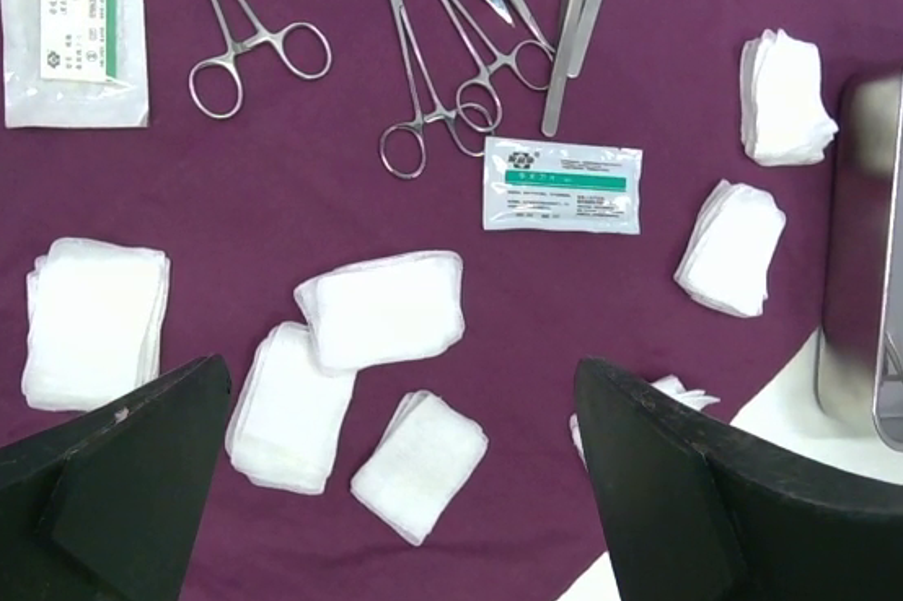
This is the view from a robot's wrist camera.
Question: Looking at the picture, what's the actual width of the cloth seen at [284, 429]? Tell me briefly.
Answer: The breadth of the cloth seen at [284, 429] is about 5.1 centimeters.

